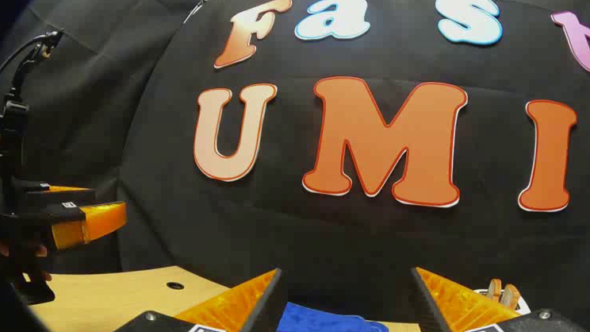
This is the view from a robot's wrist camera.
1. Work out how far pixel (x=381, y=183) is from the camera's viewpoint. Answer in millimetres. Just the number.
517
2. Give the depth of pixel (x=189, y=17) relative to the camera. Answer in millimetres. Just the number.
976
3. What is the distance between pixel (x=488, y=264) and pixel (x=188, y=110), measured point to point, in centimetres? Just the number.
100.3
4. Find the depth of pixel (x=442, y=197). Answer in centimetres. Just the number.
46.3
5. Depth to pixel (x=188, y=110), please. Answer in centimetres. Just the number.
79.6
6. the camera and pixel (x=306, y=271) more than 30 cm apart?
Yes.
